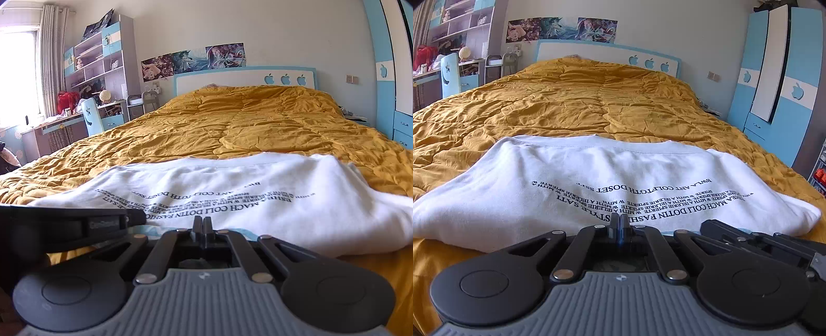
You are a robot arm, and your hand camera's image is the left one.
Let me know the depth of the chair at (89, 116).
1: 2 feet 2: 8 feet 3: 4 feet
3

How far is the spot at pixel (319, 62) from where the picture was taken?
1: 5 feet 2: 9 feet
1

Depth estimate for the spot at pixel (122, 66), please.
1: 54 feet 2: 6 feet 3: 13 feet 4: 27 feet
2

Estimate depth: the spot at pixel (344, 75).
1: 3 feet 2: 1 foot 3: 5 feet
3

Please report the distance between the lens and the spot at pixel (215, 28).
1: 4 feet 2: 6 feet
2

